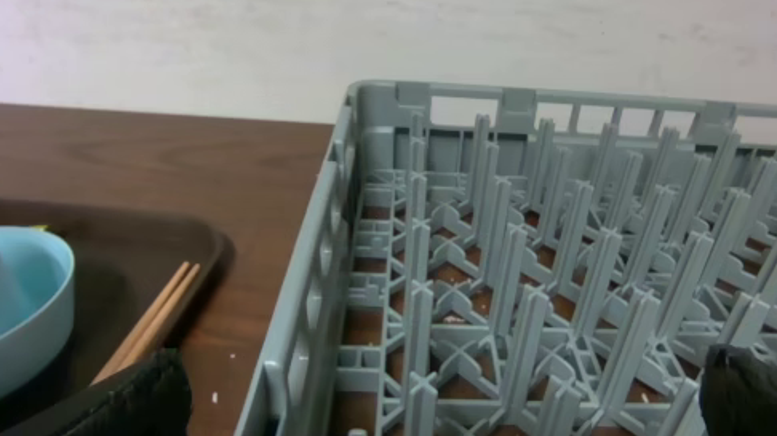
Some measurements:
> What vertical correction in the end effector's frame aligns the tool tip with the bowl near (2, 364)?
Move 10.7 cm down.
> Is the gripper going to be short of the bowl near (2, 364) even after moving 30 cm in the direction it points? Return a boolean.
False
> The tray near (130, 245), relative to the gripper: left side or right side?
Going by the photo, left.
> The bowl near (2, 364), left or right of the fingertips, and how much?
Approximately 21.4 cm left.
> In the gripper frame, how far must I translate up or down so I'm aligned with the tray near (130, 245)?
Move 11.6 cm down.
